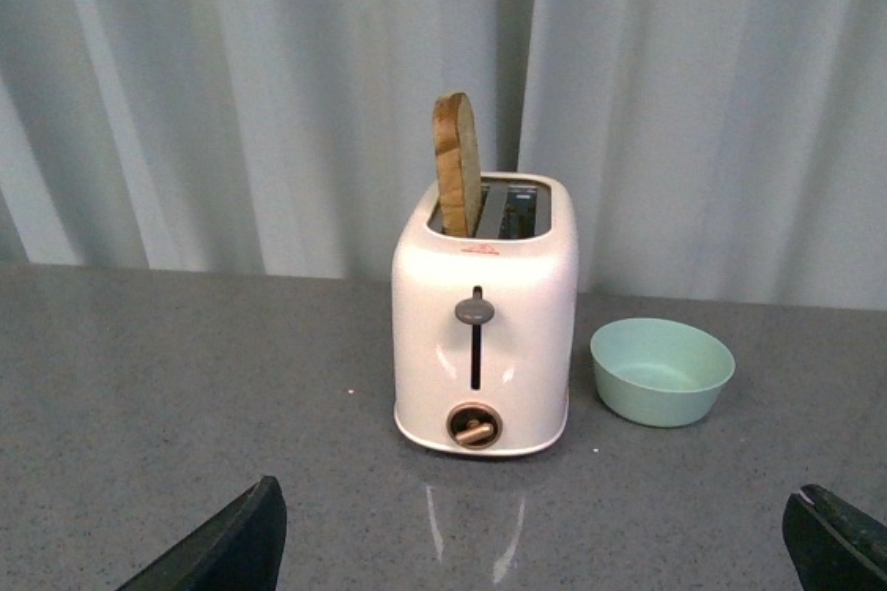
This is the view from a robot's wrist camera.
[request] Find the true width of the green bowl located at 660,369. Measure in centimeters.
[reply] 11.5
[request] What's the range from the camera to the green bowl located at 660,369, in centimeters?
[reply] 58.3
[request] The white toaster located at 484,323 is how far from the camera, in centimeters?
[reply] 37.8
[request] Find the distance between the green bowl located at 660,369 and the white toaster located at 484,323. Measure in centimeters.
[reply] 26.6
